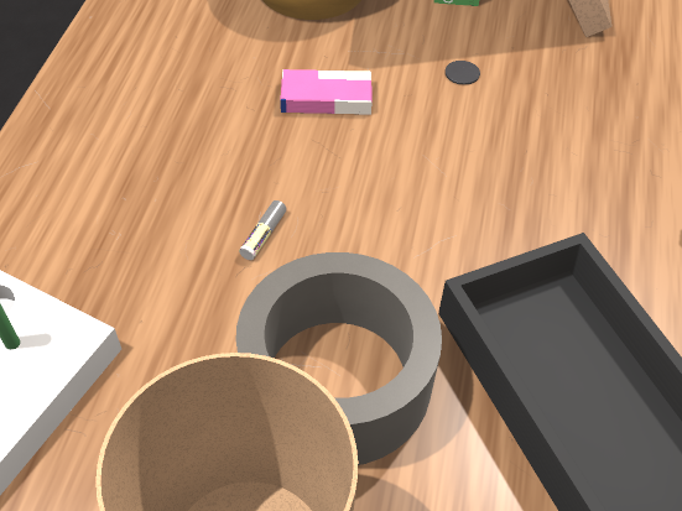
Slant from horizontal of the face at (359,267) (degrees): 1 degree
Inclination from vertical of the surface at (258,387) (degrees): 1 degree
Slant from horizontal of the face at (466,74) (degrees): 0 degrees
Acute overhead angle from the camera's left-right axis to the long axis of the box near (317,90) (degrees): 1 degree
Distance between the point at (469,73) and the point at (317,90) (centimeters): 11.7 cm
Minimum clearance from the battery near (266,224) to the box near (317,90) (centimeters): 9.0 cm
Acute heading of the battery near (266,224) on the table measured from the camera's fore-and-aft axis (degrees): 23 degrees
